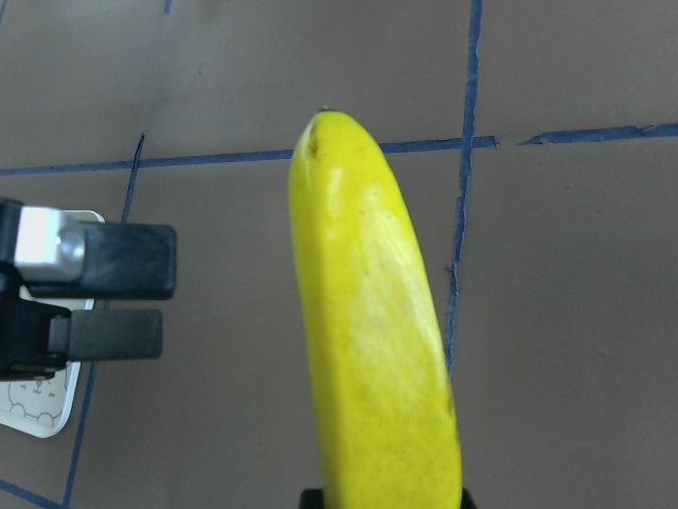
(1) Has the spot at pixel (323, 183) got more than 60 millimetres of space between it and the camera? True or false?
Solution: True
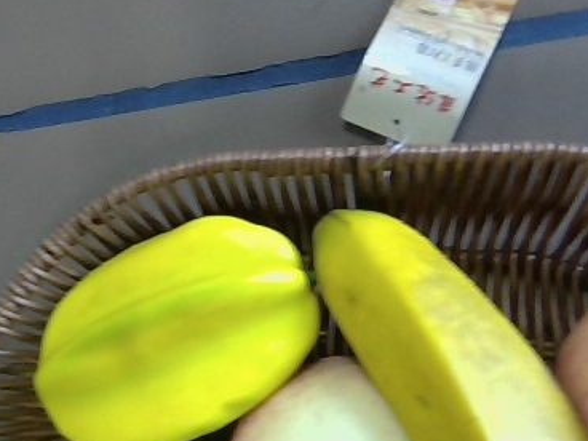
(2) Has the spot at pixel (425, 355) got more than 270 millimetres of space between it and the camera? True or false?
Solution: False
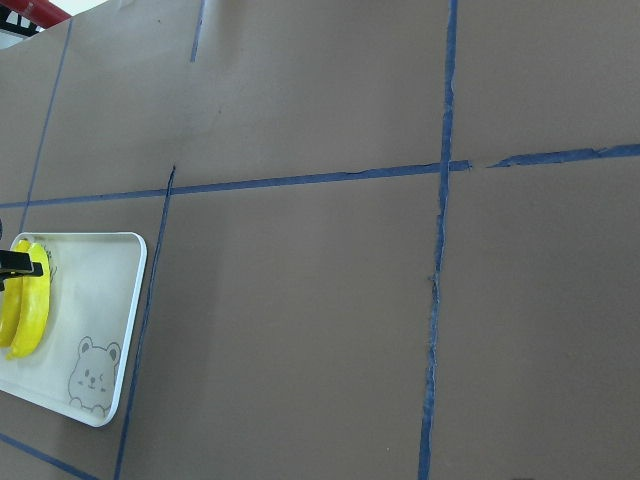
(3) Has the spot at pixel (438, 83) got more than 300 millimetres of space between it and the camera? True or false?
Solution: True
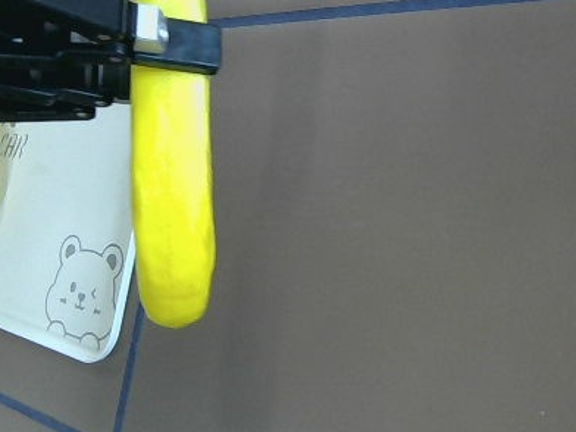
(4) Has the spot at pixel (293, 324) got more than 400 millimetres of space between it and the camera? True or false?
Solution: True
